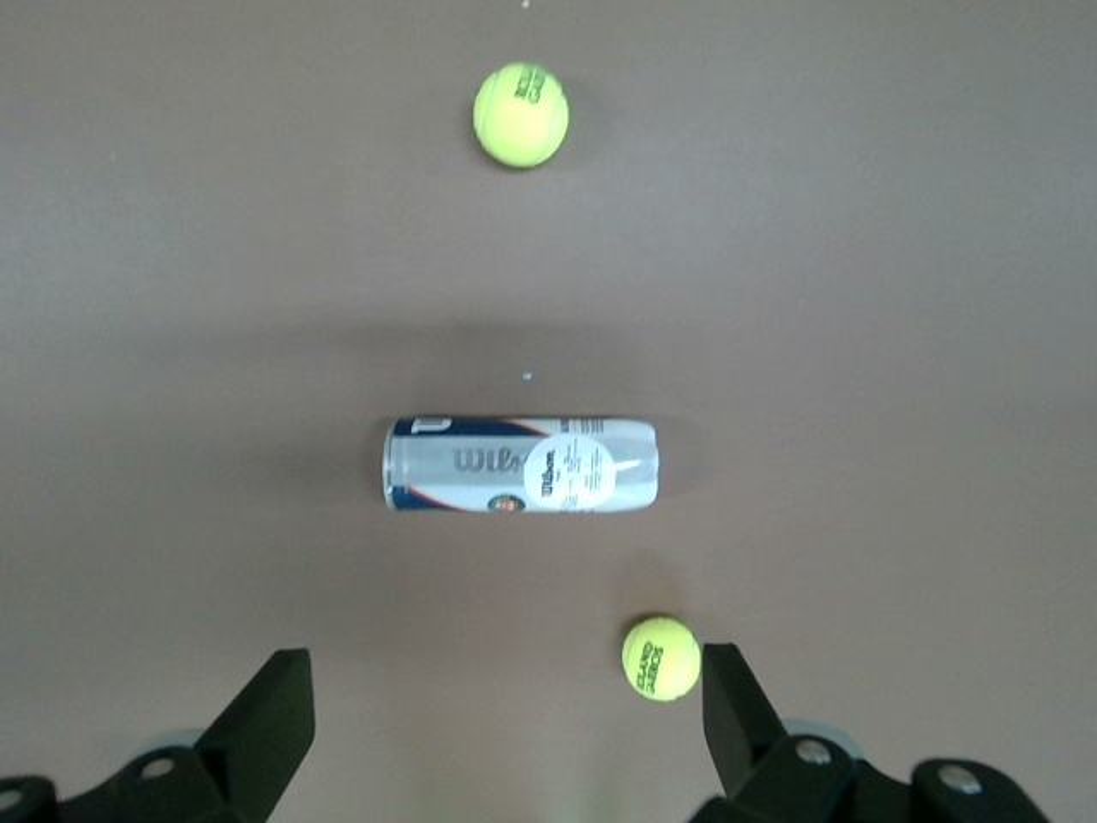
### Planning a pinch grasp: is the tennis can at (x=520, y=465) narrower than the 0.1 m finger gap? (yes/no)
Yes.

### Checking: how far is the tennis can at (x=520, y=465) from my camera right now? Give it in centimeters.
50.5 cm.

